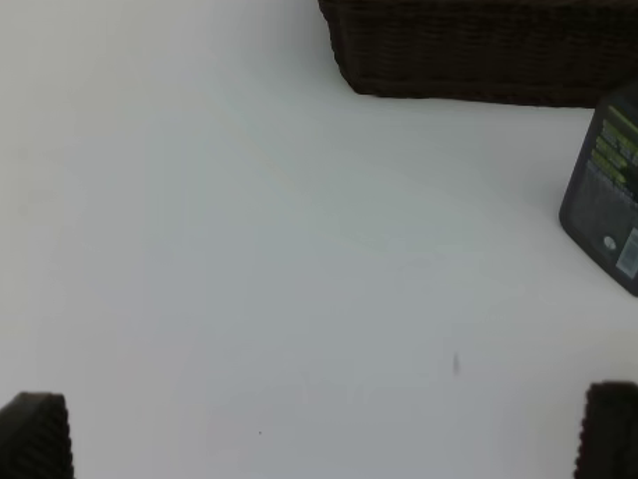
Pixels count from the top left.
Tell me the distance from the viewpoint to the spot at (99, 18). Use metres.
0.597

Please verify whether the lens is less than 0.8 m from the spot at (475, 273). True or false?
True.

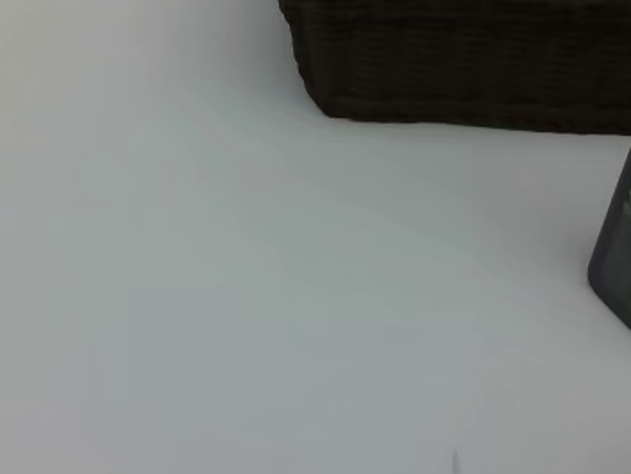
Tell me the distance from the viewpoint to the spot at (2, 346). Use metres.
0.438

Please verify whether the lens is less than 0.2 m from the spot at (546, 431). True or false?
False.

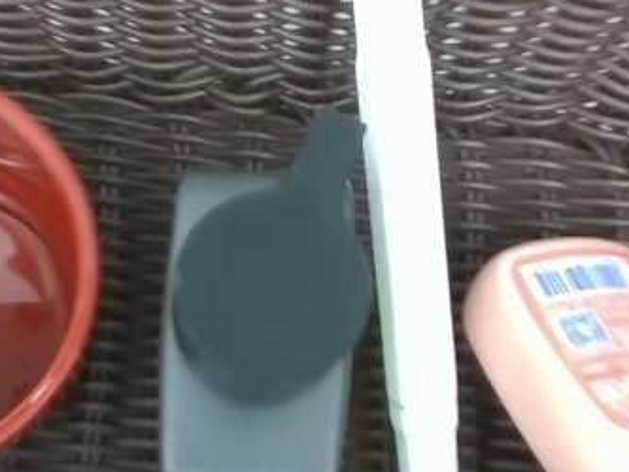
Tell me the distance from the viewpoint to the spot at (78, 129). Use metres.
0.314

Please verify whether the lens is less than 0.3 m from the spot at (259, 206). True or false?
True.

